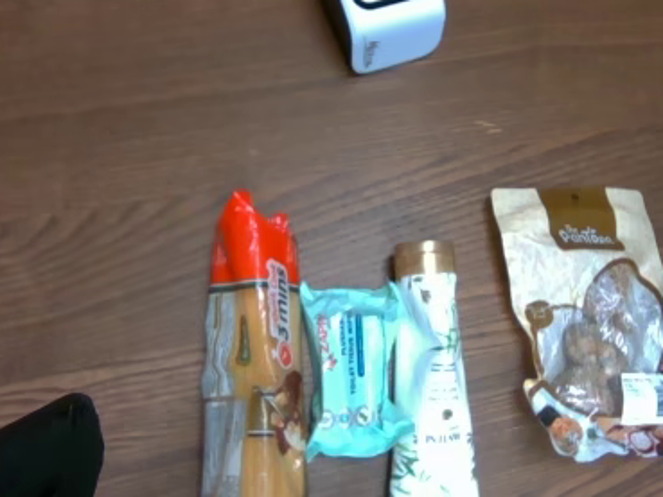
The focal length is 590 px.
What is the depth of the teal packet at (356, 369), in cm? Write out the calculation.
Real span ≈ 12.3 cm
Edge pixels: (354, 289), (359, 456)
Span in pixels = sqrt((359 - 354)^2 + (456 - 289)^2) = 167 px
Distance from the camera = focal length * real span / span in pixels = 590 * 12.3 / 167 = 43.5 cm
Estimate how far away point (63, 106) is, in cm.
48.2
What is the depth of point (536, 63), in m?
0.574
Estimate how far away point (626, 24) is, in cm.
60.9
